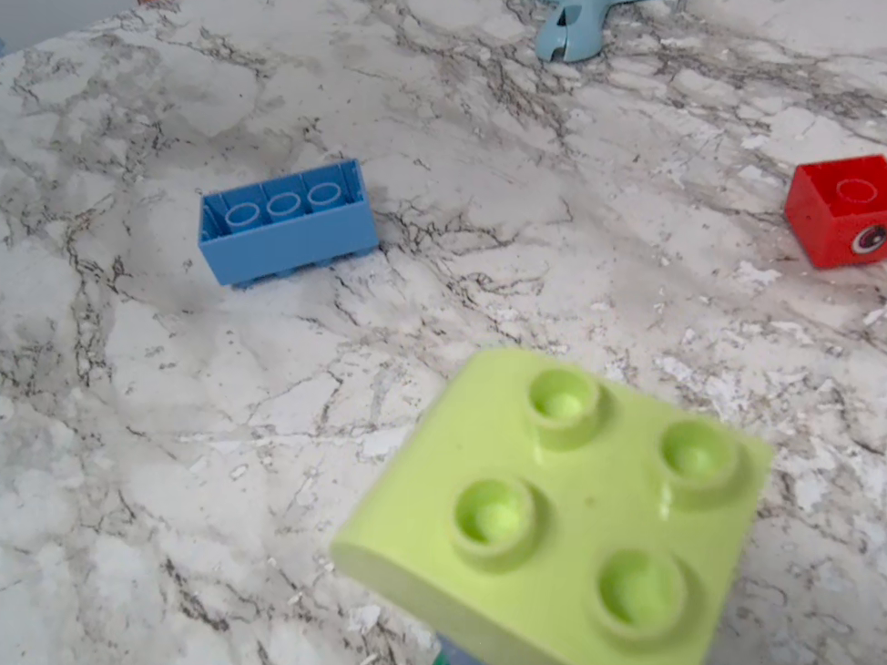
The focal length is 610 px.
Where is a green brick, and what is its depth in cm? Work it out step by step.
Position in the image: (558, 514)
Edges: (414, 431), (720, 612)
Span in pixels = √((720 − 414)² + (612 − 431)²) = 356 px
Actual span ≈ 4.0 cm
Distance from the camera = focal length × actual span ÷ span in pixels = 610 × 4.0 ÷ 356 = 6.9 cm
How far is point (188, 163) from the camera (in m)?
0.307
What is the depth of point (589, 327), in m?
0.215
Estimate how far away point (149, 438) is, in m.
0.203
